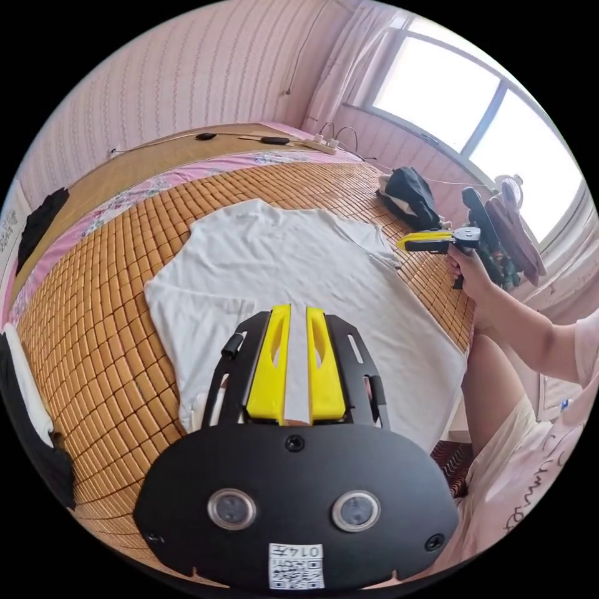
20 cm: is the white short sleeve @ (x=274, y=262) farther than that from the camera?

yes

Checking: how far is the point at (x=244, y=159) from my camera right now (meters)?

Maybe 0.533 m.

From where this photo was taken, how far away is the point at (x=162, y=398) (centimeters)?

It's 17.4 cm away.

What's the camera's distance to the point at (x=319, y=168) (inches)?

That's 24.4 in.

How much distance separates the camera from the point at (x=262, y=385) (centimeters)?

It's about 6.8 cm away.

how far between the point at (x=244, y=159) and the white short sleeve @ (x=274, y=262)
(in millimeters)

576 mm or so.

